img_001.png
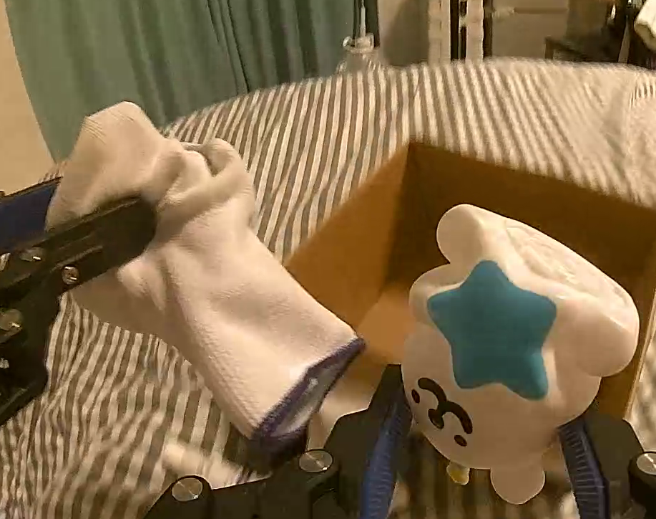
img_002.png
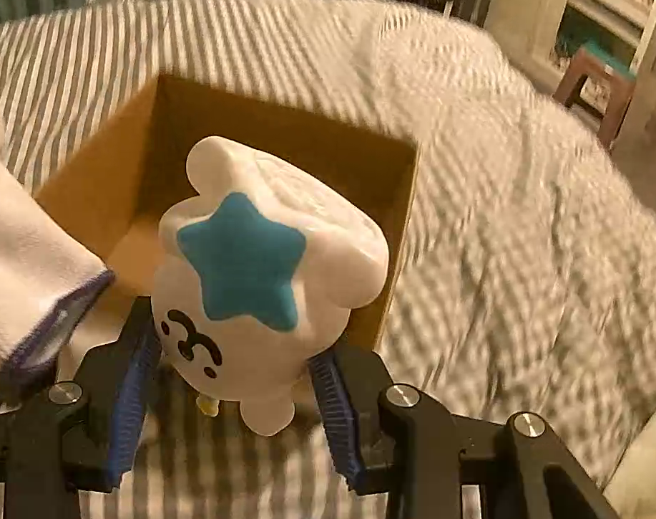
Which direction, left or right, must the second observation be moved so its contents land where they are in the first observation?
right
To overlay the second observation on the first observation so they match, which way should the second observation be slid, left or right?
right
